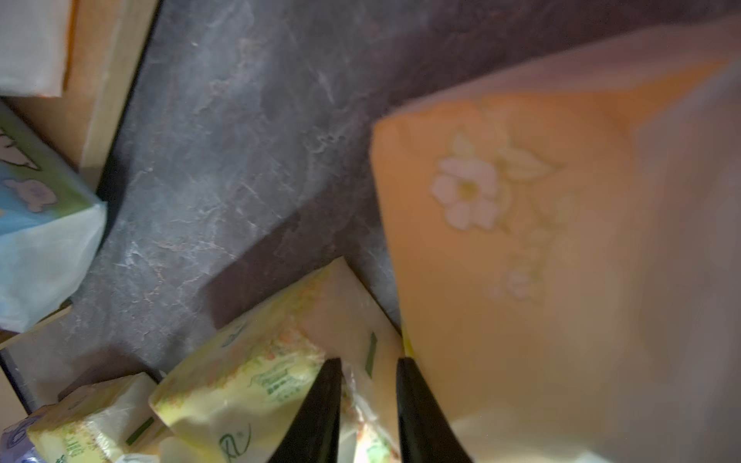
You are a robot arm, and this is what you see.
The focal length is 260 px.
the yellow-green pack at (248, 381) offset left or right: left 5 cm
